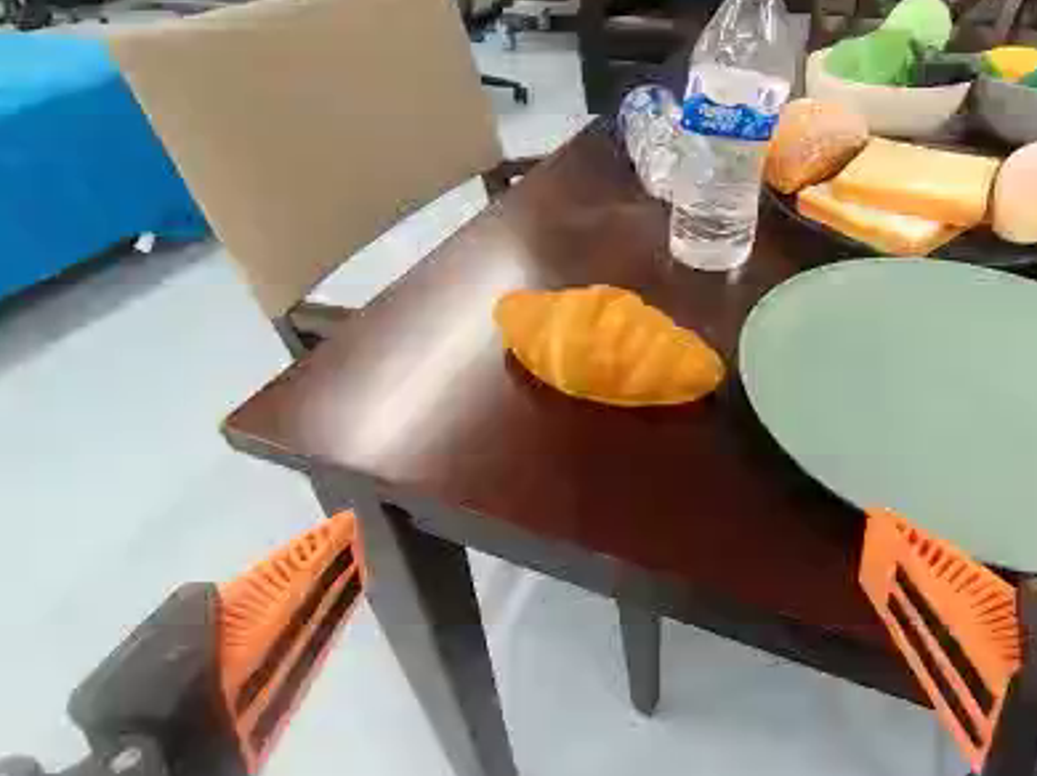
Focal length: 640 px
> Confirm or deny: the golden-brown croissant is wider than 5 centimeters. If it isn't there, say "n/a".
yep
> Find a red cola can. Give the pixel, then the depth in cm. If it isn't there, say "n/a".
n/a
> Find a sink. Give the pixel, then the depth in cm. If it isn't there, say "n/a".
n/a
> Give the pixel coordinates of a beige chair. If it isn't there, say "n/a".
<309, 134>
